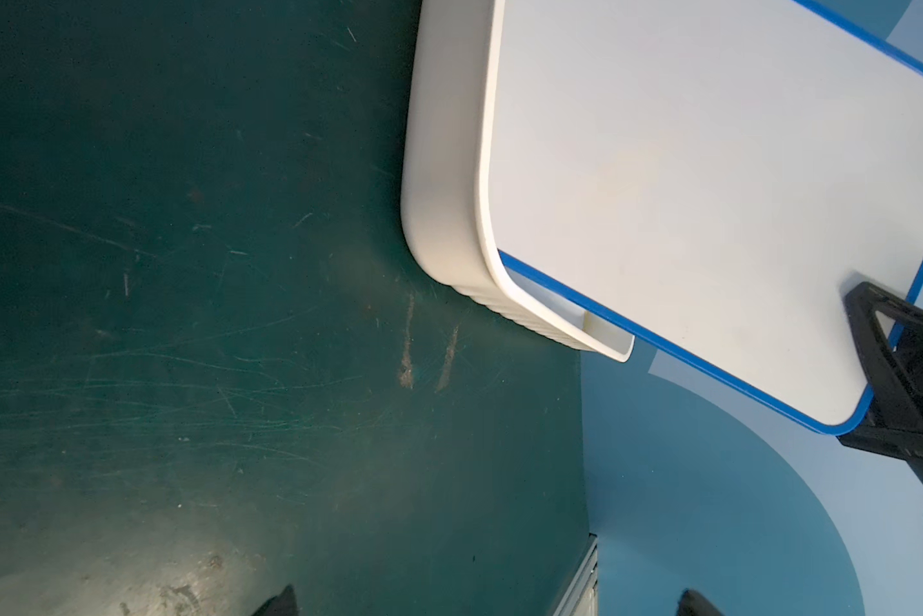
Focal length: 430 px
<question>how far is the whiteboard seen at x=732, y=161 away from the gripper tips
a) 63.8 cm
b) 25.8 cm
c) 40.6 cm
d) 100.3 cm</question>
<answer>b)</answer>
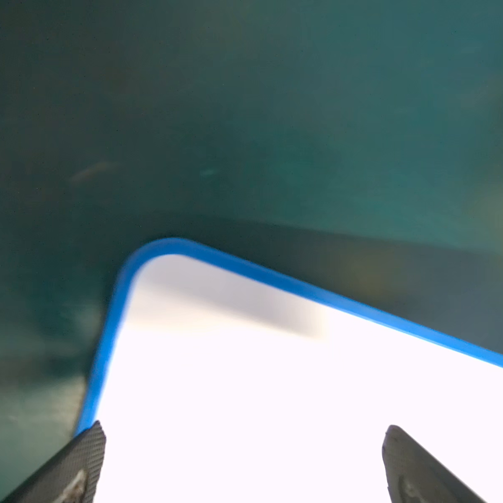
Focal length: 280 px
<question>how far is the whiteboard seen at x=256, y=379 away from the gripper tips
a) 2.0 cm
b) 4.2 cm</question>
<answer>b)</answer>
